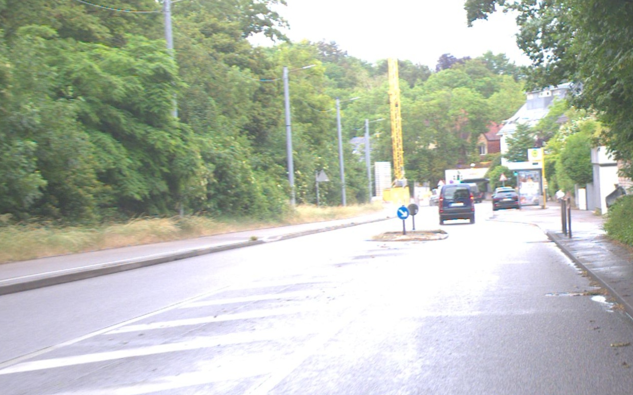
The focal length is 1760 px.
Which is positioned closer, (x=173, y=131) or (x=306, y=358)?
(x=306, y=358)

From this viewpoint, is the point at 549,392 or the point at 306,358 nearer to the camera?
the point at 549,392

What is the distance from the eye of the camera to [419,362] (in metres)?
15.4

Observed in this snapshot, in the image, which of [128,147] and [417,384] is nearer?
[417,384]

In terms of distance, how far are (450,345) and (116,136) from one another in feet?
127

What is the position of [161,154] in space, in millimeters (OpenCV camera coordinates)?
(-5082, -1419, 57926)

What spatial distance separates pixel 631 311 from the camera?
70.3 feet

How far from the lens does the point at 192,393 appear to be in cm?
1315

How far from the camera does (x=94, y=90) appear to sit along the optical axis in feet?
183

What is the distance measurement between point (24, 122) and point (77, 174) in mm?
3645

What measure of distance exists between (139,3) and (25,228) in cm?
3520

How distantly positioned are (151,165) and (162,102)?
2282mm

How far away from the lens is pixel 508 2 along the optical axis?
55532 mm

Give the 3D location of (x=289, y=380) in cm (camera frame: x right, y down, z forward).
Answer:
(-22, 147, 1409)

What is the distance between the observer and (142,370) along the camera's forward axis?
49.0 feet

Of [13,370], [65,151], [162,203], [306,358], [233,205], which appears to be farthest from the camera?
[233,205]

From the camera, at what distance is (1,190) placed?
42.9 metres

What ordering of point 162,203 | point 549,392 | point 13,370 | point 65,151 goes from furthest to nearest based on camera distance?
point 162,203, point 65,151, point 13,370, point 549,392

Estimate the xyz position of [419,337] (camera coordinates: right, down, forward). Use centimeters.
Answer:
(106, 144, 1814)

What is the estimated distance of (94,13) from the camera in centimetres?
7019

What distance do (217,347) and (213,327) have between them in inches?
88.7

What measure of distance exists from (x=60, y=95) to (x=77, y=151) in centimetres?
757

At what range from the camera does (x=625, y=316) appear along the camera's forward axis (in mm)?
20782
